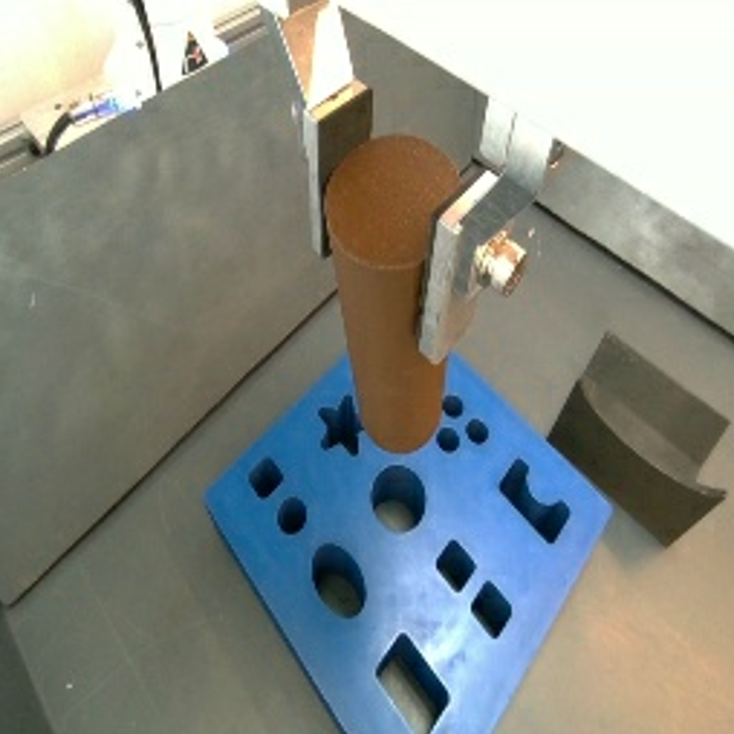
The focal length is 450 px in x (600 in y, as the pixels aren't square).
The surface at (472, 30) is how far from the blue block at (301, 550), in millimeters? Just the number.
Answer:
298
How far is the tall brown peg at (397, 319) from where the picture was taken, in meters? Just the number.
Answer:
0.140
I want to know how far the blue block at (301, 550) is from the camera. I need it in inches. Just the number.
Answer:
13.0
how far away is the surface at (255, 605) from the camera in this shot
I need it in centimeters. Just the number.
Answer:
35.8
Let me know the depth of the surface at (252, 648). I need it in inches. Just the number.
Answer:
13.5
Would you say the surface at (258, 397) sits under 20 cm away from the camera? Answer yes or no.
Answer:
no
